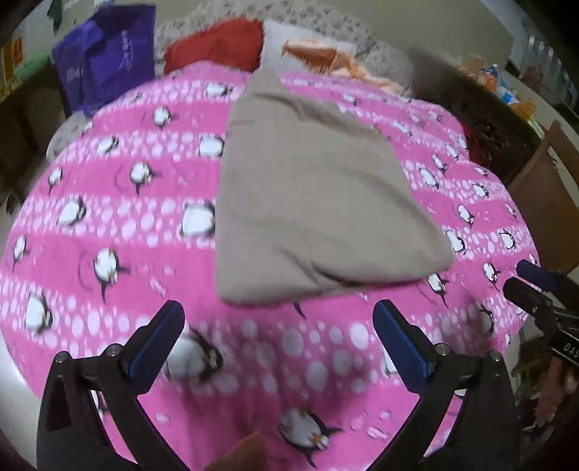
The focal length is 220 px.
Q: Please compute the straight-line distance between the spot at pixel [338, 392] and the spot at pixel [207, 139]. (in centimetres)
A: 35.1 centimetres
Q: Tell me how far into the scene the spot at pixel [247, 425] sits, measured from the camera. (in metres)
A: 0.127 metres
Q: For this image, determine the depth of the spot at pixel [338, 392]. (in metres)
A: 0.149 metres
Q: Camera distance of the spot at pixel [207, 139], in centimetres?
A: 29.8 centimetres
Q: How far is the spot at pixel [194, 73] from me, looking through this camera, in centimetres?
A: 33.0 centimetres
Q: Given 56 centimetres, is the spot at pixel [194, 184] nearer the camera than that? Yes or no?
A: yes
